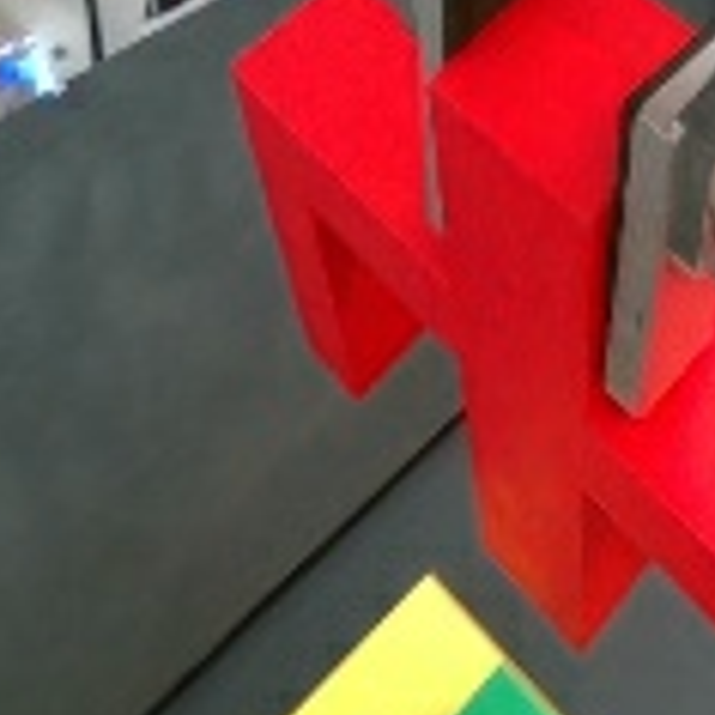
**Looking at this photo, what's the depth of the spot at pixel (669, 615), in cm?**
The spot at pixel (669, 615) sits about 46.3 centimeters away.

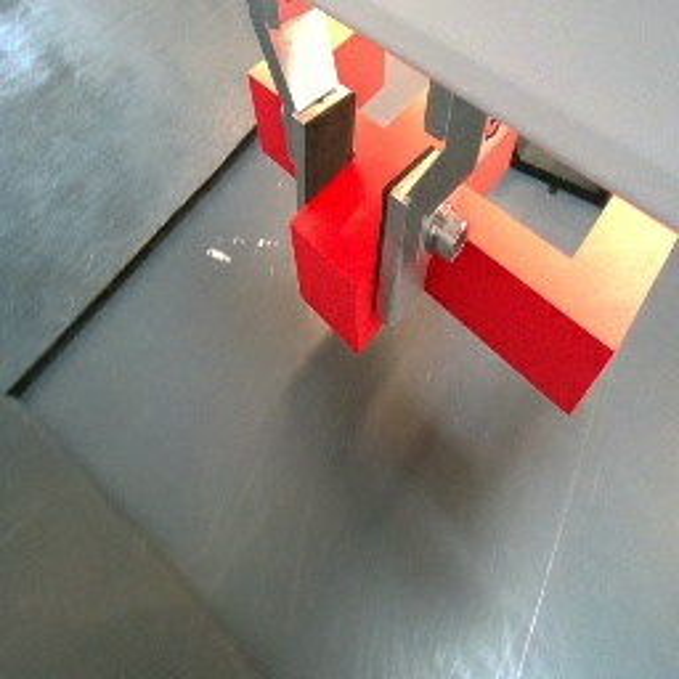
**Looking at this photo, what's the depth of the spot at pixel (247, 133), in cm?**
The spot at pixel (247, 133) sits about 30.8 centimeters away.

